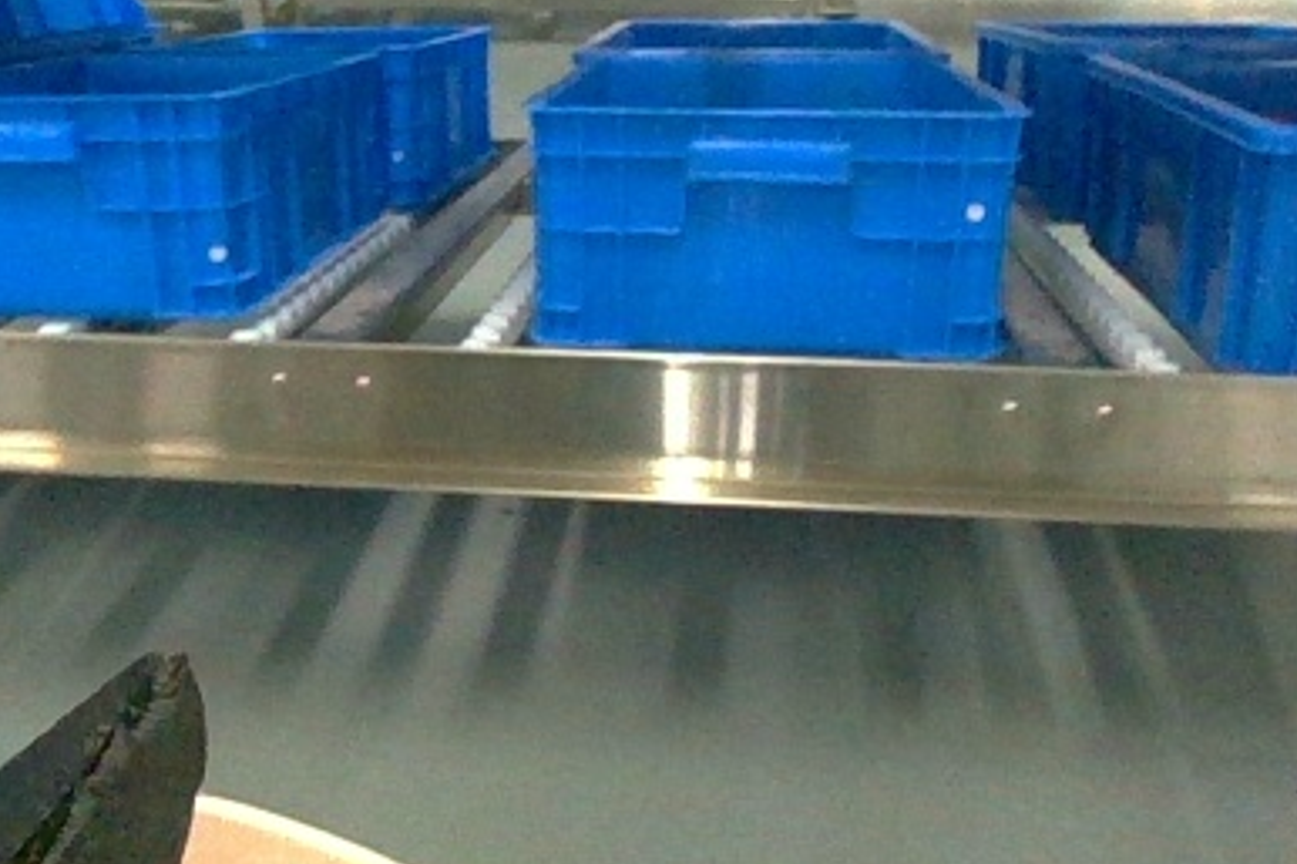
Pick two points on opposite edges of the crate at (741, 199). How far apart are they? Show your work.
Actual size ~ 30.3 cm
Edge pixels: (536, 192), (1006, 210)
Size in the image = sqrt((1006 - 536)**2 + (210 - 192)**2) = 470 px
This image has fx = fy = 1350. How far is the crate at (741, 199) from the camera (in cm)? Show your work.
Depth = focal length * actual size / size in the image = 1350 * 30.3 / 470 = 87.0 cm
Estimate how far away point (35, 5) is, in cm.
153.2
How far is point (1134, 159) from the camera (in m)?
1.030
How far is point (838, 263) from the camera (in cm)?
88.7
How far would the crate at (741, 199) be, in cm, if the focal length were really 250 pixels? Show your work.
Depth = focal length * actual size / size in the image = 250 * 30.3 / 470 = 16.1 cm
